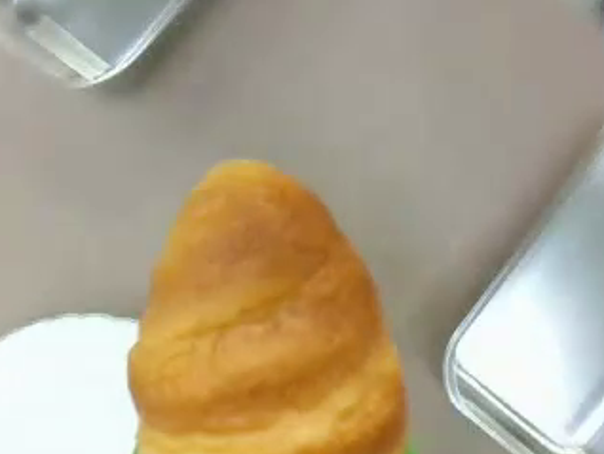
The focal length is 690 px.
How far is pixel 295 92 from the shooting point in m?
0.383

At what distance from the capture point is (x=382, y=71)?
1.254 feet

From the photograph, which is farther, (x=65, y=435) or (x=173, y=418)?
(x=65, y=435)

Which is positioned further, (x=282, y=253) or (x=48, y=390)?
(x=48, y=390)

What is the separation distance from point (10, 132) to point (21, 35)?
0.060 metres

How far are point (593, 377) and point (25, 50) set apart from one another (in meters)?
0.384

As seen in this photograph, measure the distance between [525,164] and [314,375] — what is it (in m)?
0.307

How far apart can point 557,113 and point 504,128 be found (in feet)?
0.113

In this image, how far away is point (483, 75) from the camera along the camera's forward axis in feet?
1.246

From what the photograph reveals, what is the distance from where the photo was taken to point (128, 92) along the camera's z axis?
386 millimetres

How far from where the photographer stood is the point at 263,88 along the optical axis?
0.384m

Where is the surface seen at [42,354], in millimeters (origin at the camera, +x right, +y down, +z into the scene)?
(-150, 73, 371)

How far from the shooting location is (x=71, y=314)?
382 millimetres

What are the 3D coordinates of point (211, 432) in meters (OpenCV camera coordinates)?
(-0.014, 0.032, 0.104)

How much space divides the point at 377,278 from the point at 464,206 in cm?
6.4

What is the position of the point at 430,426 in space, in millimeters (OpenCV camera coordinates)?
(74, 112, 374)

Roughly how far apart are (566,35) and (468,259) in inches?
5.81

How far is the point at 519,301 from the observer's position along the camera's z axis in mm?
373

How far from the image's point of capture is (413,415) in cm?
37.4

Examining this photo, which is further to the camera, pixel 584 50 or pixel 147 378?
pixel 584 50

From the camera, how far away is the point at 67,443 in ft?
1.223
